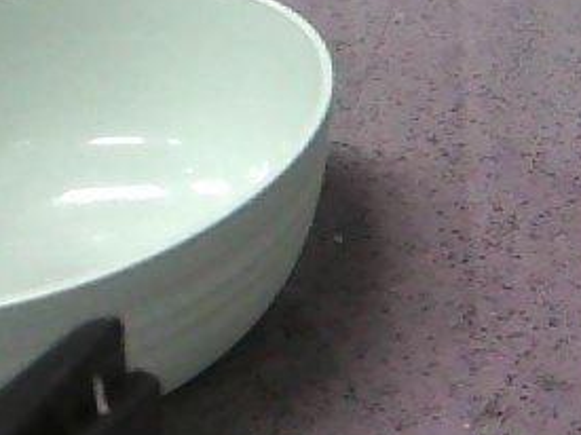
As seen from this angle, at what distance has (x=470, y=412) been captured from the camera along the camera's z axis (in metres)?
0.35

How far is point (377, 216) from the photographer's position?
0.44m

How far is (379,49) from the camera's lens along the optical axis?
0.55 m

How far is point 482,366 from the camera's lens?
1.192 ft

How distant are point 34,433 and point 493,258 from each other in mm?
328

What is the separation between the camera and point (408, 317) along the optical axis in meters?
0.39

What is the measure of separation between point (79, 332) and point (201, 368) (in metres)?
0.23

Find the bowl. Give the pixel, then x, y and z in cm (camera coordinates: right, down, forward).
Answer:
[36,165], at (-10.3, -2.2, 44.6)

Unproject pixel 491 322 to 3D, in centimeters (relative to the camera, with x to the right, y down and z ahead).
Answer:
(7.3, 3.8, 38.0)

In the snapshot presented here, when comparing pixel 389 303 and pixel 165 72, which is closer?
pixel 389 303

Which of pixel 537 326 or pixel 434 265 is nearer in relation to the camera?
pixel 537 326

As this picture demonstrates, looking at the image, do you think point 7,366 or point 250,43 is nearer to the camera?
point 7,366

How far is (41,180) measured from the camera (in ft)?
1.46

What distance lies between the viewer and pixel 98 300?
27.9cm

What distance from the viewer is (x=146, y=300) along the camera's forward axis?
0.29 meters

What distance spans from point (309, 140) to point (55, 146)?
0.560 feet

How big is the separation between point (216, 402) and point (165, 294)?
88 millimetres

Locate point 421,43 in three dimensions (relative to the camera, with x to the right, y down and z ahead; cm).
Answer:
(7.0, -9.3, 55.1)
